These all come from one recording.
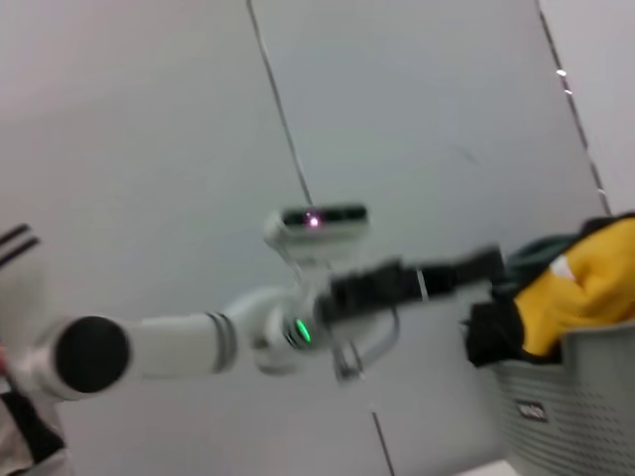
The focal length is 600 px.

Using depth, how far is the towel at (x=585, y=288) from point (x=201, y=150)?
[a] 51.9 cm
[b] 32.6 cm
[a] 51.9 cm
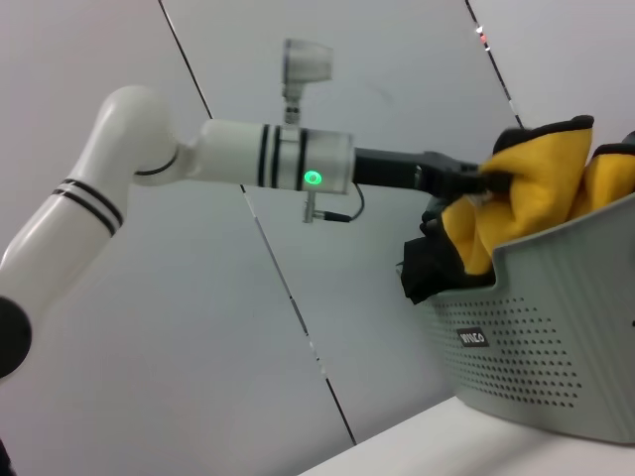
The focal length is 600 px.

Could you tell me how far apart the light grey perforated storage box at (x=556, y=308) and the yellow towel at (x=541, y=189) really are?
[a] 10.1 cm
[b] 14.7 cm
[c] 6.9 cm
[a] 10.1 cm
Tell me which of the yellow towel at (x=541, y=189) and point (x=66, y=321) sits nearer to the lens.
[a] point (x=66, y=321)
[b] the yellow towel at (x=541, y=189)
[b] the yellow towel at (x=541, y=189)
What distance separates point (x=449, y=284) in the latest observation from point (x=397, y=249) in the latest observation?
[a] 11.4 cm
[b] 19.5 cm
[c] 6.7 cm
[b] 19.5 cm
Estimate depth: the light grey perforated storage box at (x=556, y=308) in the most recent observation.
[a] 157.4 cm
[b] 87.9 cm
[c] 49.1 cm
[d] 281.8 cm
[c] 49.1 cm
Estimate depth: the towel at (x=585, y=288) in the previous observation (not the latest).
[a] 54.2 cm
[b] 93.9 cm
[a] 54.2 cm
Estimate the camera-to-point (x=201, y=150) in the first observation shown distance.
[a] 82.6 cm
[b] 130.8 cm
[a] 82.6 cm
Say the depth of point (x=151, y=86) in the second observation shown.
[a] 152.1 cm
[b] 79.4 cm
[b] 79.4 cm
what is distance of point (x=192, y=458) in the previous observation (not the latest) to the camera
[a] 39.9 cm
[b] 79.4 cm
[b] 79.4 cm
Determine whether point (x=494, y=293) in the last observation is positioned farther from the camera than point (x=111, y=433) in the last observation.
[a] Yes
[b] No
[b] No
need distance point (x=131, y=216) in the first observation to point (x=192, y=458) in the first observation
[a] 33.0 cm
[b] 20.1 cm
[a] 33.0 cm
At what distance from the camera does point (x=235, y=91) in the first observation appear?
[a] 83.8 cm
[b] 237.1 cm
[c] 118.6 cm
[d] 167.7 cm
[a] 83.8 cm
